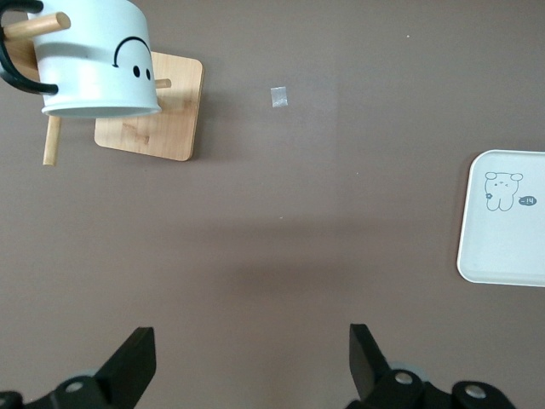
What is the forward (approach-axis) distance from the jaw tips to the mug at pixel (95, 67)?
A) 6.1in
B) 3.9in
B
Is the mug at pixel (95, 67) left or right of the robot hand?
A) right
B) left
B
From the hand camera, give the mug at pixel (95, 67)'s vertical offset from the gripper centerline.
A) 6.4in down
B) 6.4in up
B
